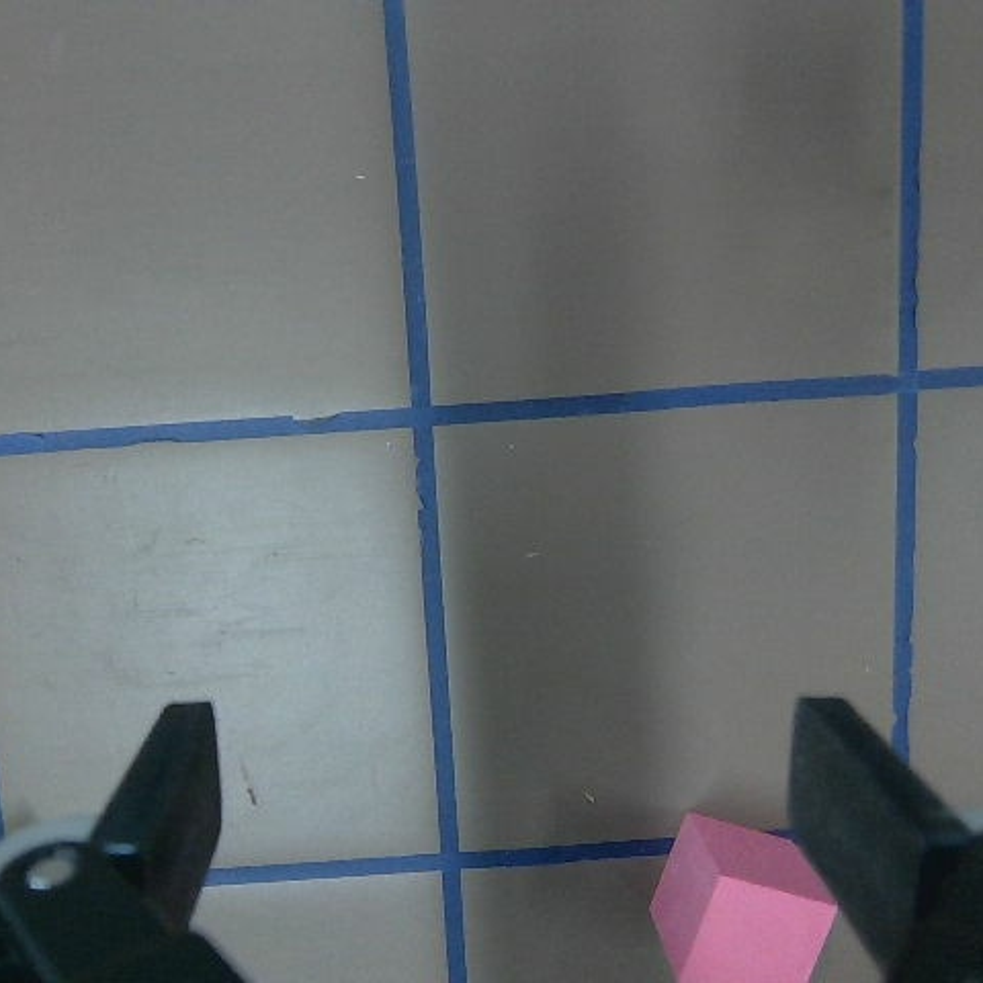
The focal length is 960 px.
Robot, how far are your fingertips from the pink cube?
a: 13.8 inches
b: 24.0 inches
a
